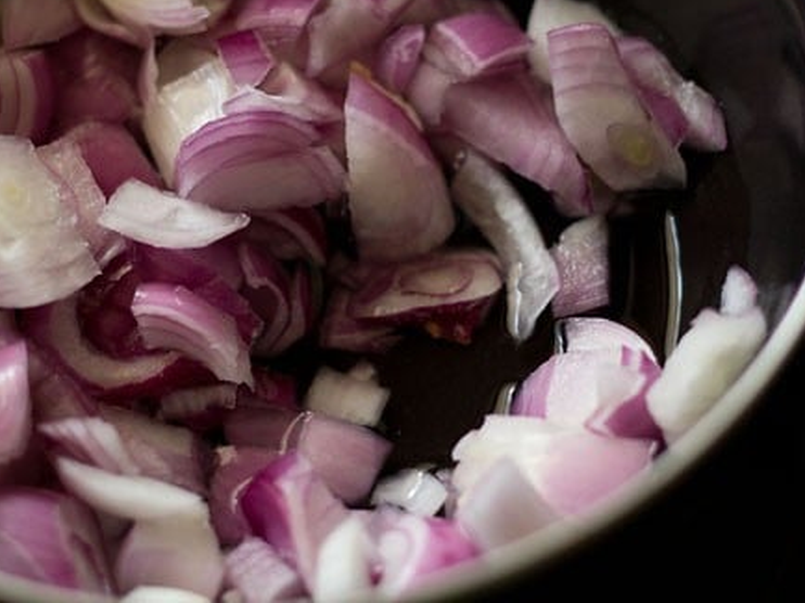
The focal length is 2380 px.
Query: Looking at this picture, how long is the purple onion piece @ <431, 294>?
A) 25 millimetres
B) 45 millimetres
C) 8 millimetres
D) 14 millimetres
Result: A) 25 millimetres
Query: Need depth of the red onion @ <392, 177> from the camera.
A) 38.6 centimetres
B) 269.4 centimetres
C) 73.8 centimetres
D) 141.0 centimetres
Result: A) 38.6 centimetres
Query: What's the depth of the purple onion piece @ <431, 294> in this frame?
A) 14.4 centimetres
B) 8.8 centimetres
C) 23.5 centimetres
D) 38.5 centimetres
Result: D) 38.5 centimetres
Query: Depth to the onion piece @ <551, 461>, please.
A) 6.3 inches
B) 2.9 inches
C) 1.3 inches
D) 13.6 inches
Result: D) 13.6 inches
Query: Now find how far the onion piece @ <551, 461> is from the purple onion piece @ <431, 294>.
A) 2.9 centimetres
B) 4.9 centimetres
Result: B) 4.9 centimetres
